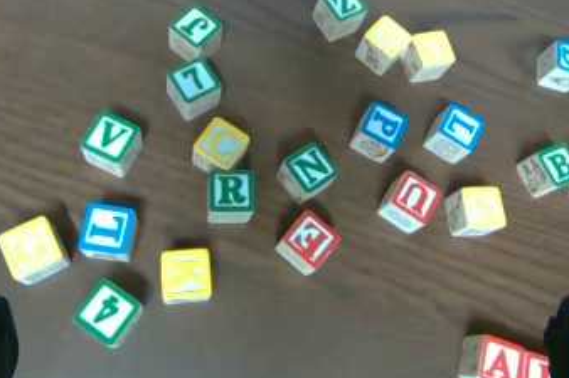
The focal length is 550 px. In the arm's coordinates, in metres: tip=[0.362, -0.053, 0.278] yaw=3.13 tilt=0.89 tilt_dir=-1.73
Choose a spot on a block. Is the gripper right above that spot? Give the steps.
Block: pixel (310, 241)
Going straight down, the gripper lands at: (194, 362)
Offset right in the picture: about 0.069 m
Offset up in the picture: about 0.076 m
Picture right, in the arm's axes = (cos(yaw), sin(yaw)) = (cos(3.13), sin(3.13)) = (-1.000, 0.012)
Picture up, in the arm's axes = (-sin(yaw), cos(yaw)) = (-0.012, -1.000)
Move = offset right * picture right + offset up * picture up = 0.069 * (-1.000, 0.012) + 0.076 * (-0.012, -1.000) = (-0.070, -0.075) m
New position = tip + move = (0.362, -0.053) + (-0.070, -0.075) = (0.292, -0.128) m
Distance to move = sqrt((-0.070)^2 + (-0.075)^2) = 0.103 m
Lined up (within 0.02 m)? 0.103 >= 0.02, so no
